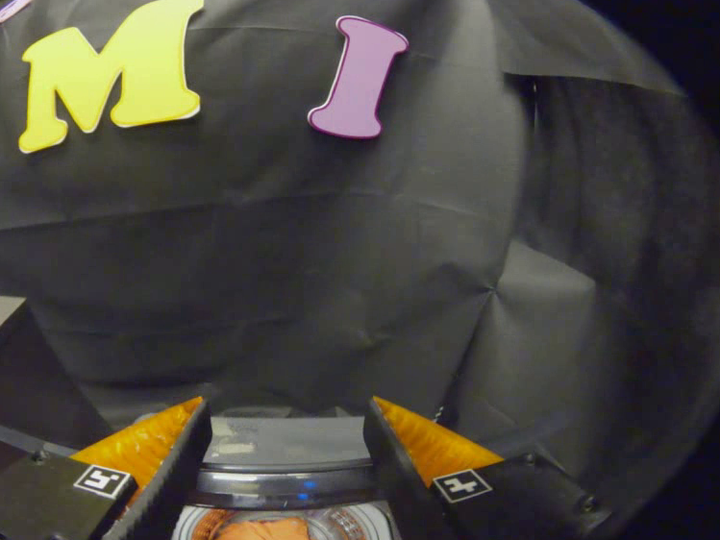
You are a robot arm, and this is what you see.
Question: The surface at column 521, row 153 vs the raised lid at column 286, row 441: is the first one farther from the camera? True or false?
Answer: True

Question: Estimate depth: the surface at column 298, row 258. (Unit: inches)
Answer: 24.3 inches

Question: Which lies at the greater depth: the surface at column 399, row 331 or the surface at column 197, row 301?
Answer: The surface at column 399, row 331

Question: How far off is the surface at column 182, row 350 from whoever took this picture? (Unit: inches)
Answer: 25.0 inches

